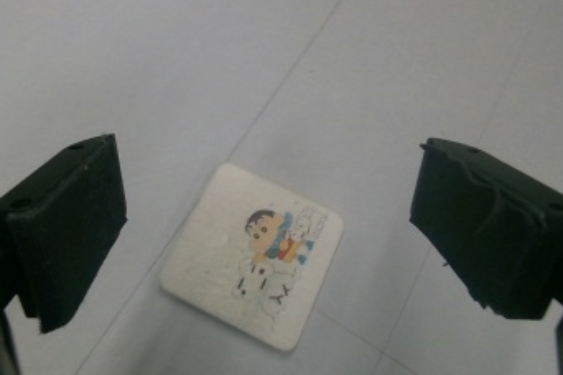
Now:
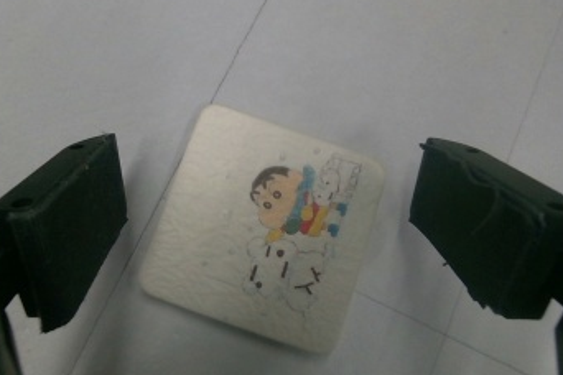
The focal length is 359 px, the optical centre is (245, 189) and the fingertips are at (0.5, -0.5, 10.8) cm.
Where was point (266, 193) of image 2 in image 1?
[256, 227]
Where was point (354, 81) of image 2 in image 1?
[330, 157]
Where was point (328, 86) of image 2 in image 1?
[311, 159]
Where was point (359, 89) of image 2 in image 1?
[333, 163]
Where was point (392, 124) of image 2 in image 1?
[355, 190]
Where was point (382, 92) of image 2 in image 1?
[349, 167]
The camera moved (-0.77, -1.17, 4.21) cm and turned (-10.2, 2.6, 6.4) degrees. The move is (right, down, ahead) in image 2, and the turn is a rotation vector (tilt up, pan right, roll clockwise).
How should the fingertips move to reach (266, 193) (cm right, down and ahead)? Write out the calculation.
Match in image 1: (256, 227)
Lens distortion: small
Corrected for the turn = (256, 227) rotated by (10.2, -2.6, -6.4) degrees = (240, 162)
Parallax in y = 162 − 193 = -31 px
Pixels from centre = 162 − 189 = -27 px
Depth = (focal length × move down − pixels from centre × move ahead) ÷ parallax = (359 × (-1.17) − (-27) × 4.21) ÷ (-31) = (-420.03 − (-113.67)) ÷ (-31) = -306.36 ÷ (-31) = 9.9 cm
Right of the camera = (x − centre x) × depth ÷ focal length = (266 − 245) × 9.9 ÷ 359 = 0.6 cm
Down from the camera = (y − centre y) × depth ÷ focal length = (193 − 189) × 9.9 ÷ 359 = 0.1 cm
Offset = (right, down, depth) − fingertips = (0.6, 0.1, 9.9) − (0.5, -0.5, 10.8) = (0.1, 0.6, -0.9) cm
If I closed now, would that point be between the fingertips? yes
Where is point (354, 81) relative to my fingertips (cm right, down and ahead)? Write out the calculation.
Match in image 1: (330, 157)
Lens distortion: small
Corrected for the turn = (330, 157) rotated by (10.2, -2.6, -6.4) degrees = (308, 83)
Parallax in x = 308 − 354 = -46 px
Pixels from centre = 308 − 245 = 63 px
Depth = (focal length × move right − pixels from centre × move ahead) ÷ parallax = (359 × (-0.77) − 63 × 4.21) ÷ (-46) = (-276.43 − 265.23) ÷ (-46) = -541.66 ÷ (-46) = 11.8 cm
Right of the camera = (x − centre x) × depth ÷ focal length = (354 − 245) × 11.8 ÷ 359 = 3.6 cm
Down from the camera = (y − centre y) × depth ÷ focal length = (81 − 189) × 11.8 ÷ 359 = -3.5 cm
Offset = (right, down, depth) − fingertips = (3.6, -3.5, 11.8) − (0.5, -0.5, 10.8) = (3.1, -3.0, 1.0) cm
If I closed now, would that point be between the fingertips? no
